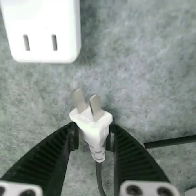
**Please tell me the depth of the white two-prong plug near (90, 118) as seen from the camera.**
~10.7 cm

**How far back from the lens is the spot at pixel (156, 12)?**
~8.7 cm

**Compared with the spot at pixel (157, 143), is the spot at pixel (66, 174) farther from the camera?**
yep

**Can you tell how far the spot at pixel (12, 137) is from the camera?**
~12.6 cm

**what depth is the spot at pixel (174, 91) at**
~10.4 cm

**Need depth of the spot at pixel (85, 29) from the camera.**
~9.1 cm

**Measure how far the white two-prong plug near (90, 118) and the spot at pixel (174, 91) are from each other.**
~5.0 cm

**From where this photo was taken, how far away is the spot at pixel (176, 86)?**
~10.3 cm

